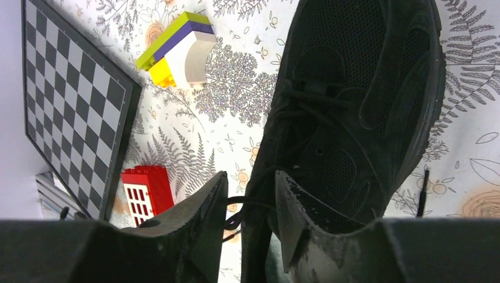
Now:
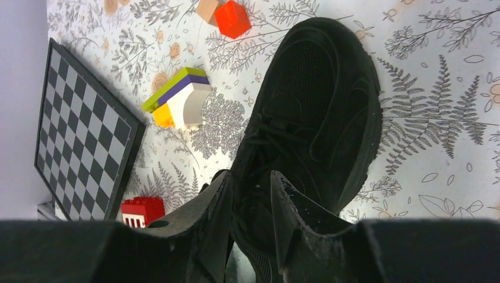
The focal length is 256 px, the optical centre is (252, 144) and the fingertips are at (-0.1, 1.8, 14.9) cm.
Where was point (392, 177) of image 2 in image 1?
[438, 138]
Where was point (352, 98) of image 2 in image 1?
[410, 40]
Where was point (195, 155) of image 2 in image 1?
[200, 119]
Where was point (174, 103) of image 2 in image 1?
[173, 58]
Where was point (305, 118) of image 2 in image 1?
[349, 75]
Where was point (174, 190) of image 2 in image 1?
[177, 157]
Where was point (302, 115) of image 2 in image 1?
[345, 72]
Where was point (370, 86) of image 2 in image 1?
[432, 24]
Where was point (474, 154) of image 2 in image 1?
out of view
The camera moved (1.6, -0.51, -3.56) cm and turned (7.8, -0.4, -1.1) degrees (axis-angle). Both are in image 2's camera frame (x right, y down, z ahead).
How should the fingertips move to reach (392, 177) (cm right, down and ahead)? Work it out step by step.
Match in image 1: (438, 138)
Lens distortion: small
Without the rotation = (438, 138) rotated by (-7.8, 0.4, 1.1) degrees = (442, 177)
Shift in x = 442 - 392 = 50 px
Pixels from centre = 442 - 252 = 190 px
Depth = (focal length * move right - pixels from centre * move ahead) / shift = (256 * 1.6 - 190 * (-3.56)) / 50 = (409.6 - (-676.4)) / 50 = 1086 / 50 = 21.7 cm
Right of the camera = (x - centre x) * depth / focal length = (392 - 252) * 21.7 / 256 = 11.9 cm
Down from the camera = (y - centre y) * depth / focal length = (177 - 144) * 21.7 / 256 = 2.8 cm
Offset = (right, down, depth) - fingertips = (11.9, 2.8, 21.7) - (-0.1, 1.8, 14.9) = (12.0, 1.0, 6.8) cm
Would closing now pinch that exact spot? no
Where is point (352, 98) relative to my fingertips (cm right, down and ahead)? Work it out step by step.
Match in image 1: (410, 40)
Lens distortion: small
Without the rotation = (410, 40) rotated by (-7.8, 0.4, 1.1) degrees = (407, 81)
Shift in x = 407 - 352 = 55 px
Pixels from centre = 407 - 252 = 155 px
Depth = (focal length * move right - pixels from centre * move ahead) / shift = (256 * 1.6 - 155 * (-3.56)) / 55 = (409.6 - (-551.8)) / 55 = 961.4 / 55 = 17.5 cm
Right of the camera = (x - centre x) * depth / focal length = (352 - 252) * 17.5 / 256 = 6.8 cm
Down from the camera = (y - centre y) * depth / focal length = (98 - 144) * 17.5 / 256 = -3.1 cm
Offset = (right, down, depth) - fingertips = (6.8, -3.1, 17.5) - (-0.1, 1.8, 14.9) = (6.9, -4.9, 2.6) cm
Would closing now pinch that exact spot? no
